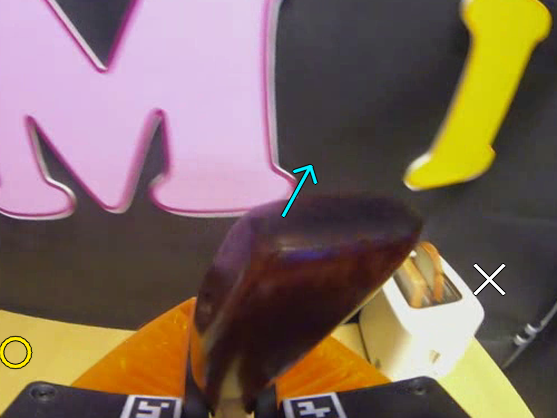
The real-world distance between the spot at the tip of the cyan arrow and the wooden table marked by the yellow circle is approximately 24.4 in.
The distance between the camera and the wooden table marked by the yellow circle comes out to 18.7 in.
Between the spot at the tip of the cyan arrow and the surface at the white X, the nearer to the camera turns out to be the spot at the tip of the cyan arrow.
